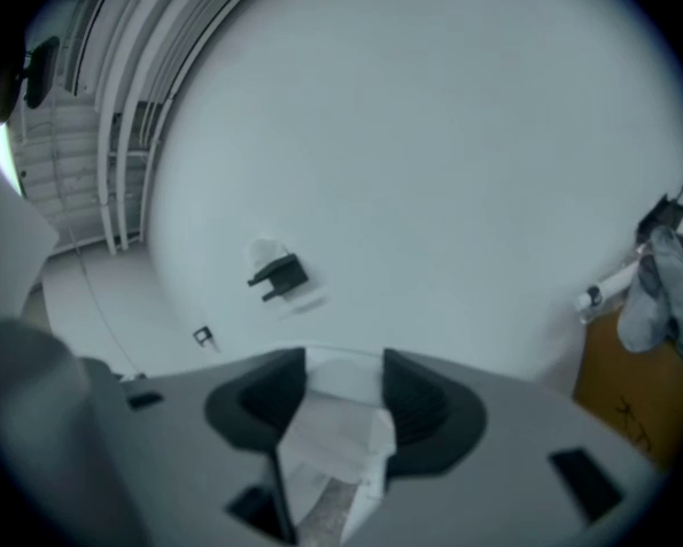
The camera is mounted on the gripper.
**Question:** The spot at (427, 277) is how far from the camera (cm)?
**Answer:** About 39.4cm.

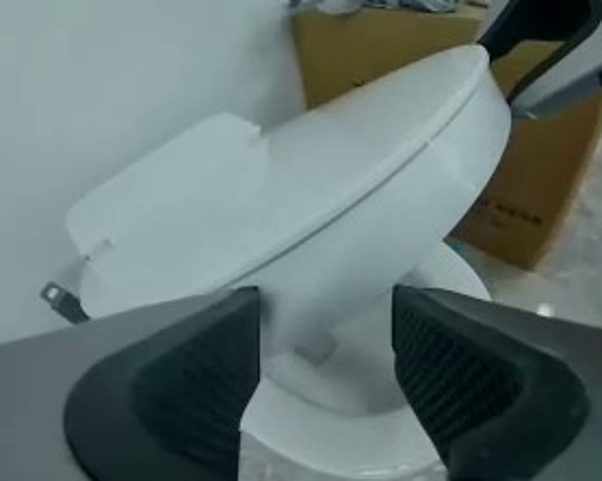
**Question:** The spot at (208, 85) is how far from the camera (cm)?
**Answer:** About 74.3cm.

